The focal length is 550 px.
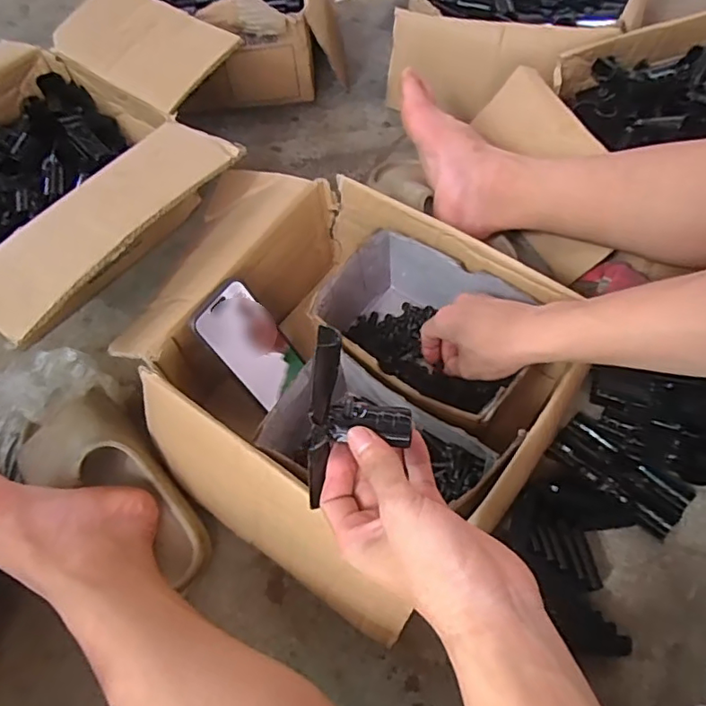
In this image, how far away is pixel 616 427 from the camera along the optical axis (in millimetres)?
558

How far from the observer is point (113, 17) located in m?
0.75

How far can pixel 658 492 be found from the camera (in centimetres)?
53.7

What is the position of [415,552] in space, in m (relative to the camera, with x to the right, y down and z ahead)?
(0.032, 0.100, 0.275)

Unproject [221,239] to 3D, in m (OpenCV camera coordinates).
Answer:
(-0.144, -0.123, 0.601)

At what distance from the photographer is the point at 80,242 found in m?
0.54

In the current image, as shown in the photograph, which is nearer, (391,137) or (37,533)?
(37,533)

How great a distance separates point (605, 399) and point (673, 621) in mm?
211

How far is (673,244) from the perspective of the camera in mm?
528

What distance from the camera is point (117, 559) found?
44.2cm

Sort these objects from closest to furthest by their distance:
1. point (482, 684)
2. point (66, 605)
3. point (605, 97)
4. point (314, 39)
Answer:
point (482, 684) < point (66, 605) < point (605, 97) < point (314, 39)

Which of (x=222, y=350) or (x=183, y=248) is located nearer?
(x=222, y=350)

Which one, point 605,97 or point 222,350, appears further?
point 605,97

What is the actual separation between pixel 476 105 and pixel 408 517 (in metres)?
0.74

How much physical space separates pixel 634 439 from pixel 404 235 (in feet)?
1.04

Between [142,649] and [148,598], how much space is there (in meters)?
0.04

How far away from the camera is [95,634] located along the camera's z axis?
1.301 feet

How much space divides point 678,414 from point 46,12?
1.29 meters

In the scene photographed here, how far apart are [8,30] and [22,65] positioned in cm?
45.4

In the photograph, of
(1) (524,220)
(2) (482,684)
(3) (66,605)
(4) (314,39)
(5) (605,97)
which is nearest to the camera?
(2) (482,684)

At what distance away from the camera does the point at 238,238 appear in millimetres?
587

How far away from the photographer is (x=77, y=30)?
2.467 ft

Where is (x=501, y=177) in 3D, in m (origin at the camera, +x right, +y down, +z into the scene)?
(0.165, -0.195, 0.618)
